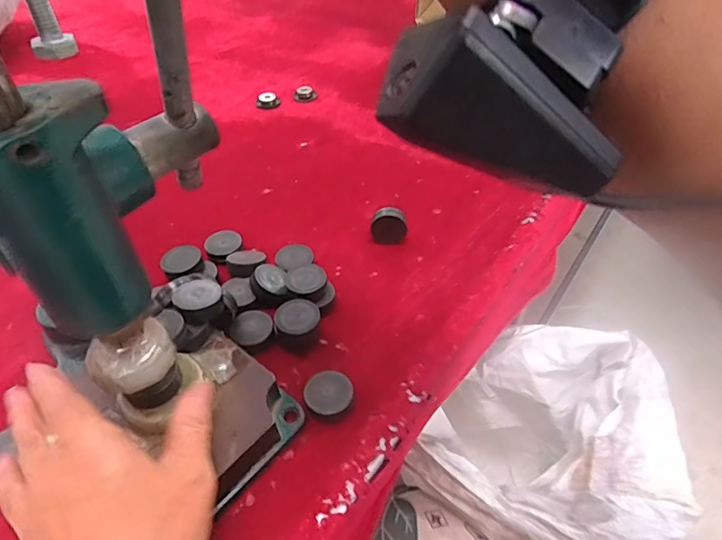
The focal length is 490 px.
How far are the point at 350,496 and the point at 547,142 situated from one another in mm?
234

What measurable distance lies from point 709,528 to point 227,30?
4.510 ft

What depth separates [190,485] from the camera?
22.8 cm

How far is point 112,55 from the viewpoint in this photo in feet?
2.647

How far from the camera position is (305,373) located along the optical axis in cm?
35.3

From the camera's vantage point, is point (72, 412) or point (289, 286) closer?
point (72, 412)

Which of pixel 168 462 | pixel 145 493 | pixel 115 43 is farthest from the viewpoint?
pixel 115 43

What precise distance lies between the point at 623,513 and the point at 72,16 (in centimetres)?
116.5

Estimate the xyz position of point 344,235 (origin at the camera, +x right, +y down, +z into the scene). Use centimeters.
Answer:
(-1.5, -3.3, 46.3)

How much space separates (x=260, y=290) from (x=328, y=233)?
10.3cm

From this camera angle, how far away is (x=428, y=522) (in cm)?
38.9

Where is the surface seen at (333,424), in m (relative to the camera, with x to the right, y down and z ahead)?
(-0.018, 0.102, 0.321)

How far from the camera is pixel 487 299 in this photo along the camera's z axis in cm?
40.1

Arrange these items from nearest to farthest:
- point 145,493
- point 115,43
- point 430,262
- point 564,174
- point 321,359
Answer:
1. point 564,174
2. point 145,493
3. point 321,359
4. point 430,262
5. point 115,43

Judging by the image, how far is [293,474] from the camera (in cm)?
29.9

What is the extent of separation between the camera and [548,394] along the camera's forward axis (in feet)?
2.027

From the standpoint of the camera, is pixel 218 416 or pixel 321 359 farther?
pixel 321 359

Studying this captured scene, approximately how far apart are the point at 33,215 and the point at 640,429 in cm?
50.5

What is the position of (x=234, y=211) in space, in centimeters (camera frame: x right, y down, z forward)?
(-12.8, -5.9, 49.3)

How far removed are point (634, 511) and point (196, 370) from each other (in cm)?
35.2

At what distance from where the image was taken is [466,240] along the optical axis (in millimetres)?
453

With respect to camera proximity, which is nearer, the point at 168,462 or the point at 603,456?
the point at 168,462

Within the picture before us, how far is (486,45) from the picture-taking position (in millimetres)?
114
